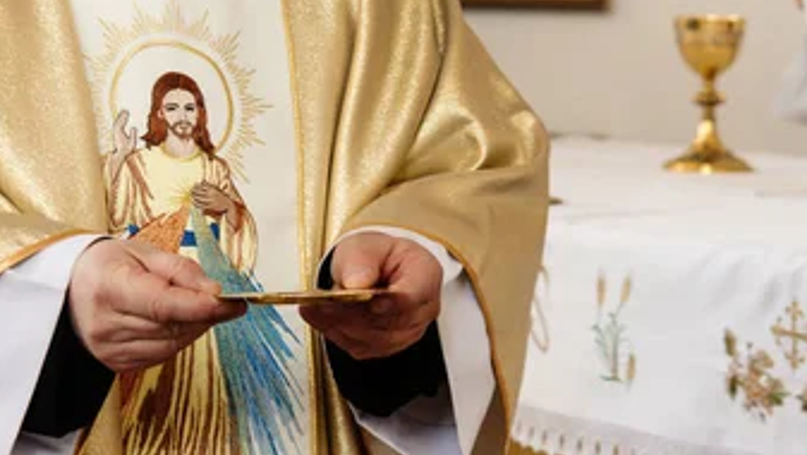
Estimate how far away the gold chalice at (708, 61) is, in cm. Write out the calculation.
Endpoints: (709, 14), (708, 173)
Physical size: about 27.8 cm
Size in the image = sqrt((709 - 708)^2 + (173 - 14)^2) = 159 px
Focal length: about 1930 px
Depth = focal length * physical size / size in the image = 1930 * 27.8 / 159 = 337.4 cm
